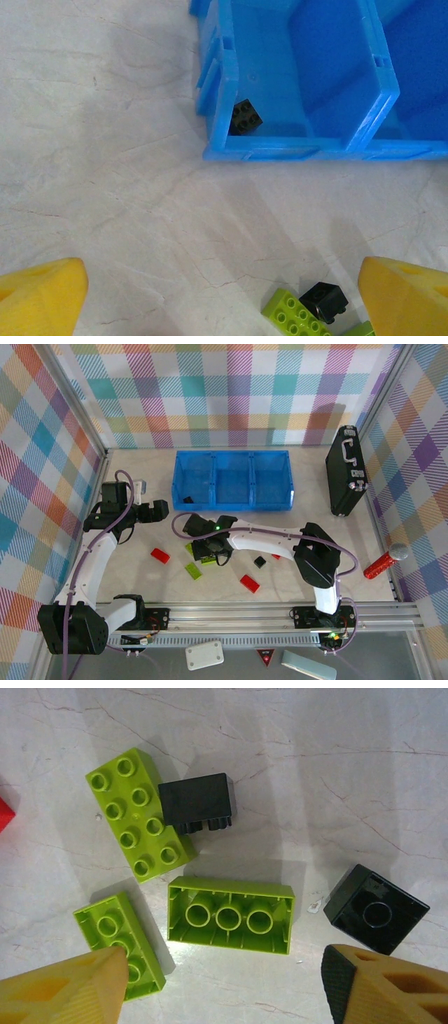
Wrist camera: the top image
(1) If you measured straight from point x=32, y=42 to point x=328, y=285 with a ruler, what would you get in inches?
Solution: about 15.3 in
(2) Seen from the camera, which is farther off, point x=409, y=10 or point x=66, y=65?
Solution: point x=409, y=10
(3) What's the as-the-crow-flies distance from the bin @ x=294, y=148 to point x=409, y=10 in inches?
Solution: about 11.5 in
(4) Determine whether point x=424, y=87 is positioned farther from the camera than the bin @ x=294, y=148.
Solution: yes
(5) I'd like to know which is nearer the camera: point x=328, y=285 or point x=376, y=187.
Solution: point x=328, y=285
